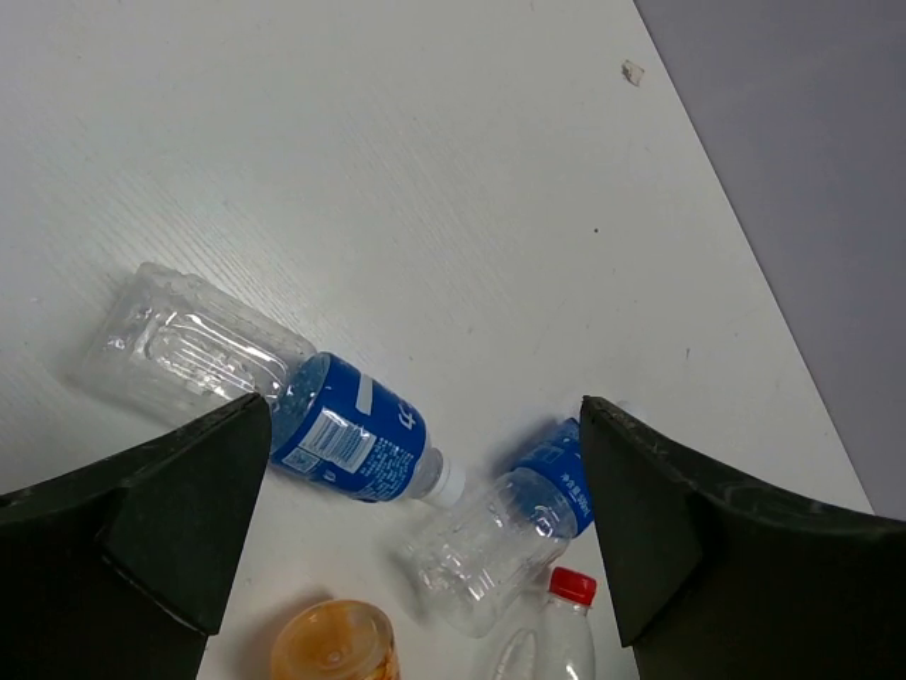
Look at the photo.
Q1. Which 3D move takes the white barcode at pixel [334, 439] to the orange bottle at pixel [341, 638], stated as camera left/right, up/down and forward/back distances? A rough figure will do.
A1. 0 cm to the right, 10 cm down, 1 cm forward

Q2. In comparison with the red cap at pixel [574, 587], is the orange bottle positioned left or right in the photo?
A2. left

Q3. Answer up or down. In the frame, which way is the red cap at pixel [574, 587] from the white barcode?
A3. down

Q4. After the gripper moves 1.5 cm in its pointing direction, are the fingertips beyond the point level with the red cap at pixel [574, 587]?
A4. no

